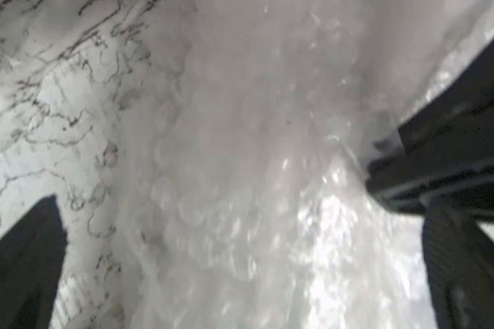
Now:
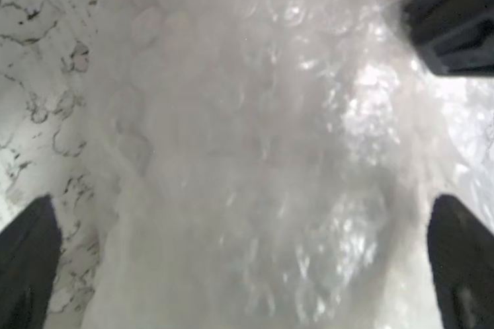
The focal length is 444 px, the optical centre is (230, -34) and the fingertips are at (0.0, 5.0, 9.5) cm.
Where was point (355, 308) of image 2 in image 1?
out of view
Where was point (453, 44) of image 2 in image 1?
[398, 195]
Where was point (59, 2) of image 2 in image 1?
[94, 110]
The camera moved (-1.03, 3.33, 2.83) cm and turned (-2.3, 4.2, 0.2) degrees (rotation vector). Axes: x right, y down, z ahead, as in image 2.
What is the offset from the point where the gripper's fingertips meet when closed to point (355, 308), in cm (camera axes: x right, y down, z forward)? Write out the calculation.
Same point in image 1: out of view, so can't triangulate
Depth ≈ 9.8 cm
Right of the camera ≈ 2.8 cm
Down from the camera ≈ 7.1 cm
From the fingertips = (right, down, depth) - fingertips = (2.8, 7.1, 9.8) - (0.0, 5.0, 9.5) = (2.8, 2.1, 0.3) cm
Between the fingers? no
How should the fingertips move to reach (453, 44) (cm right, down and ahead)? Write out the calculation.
Same point in image 1: (398, 195)
Lens distortion: small, but non-square pixels can throw off triangulation
Depth ≈ 9.9 cm
Right of the camera = (x - centre x) * depth / focal length = (453 - 230) * 9.9 / 444 = 5.0 cm
Down from the camera = (y - centre y) * depth / focal length = (44 - (-34)) * 9.9 / 444 = 1.7 cm
From the fingertips = (right, down, depth) - fingertips = (5.0, 1.7, 9.9) - (0.0, 5.0, 9.5) = (5.0, -3.3, 0.4) cm
Between the fingers? no
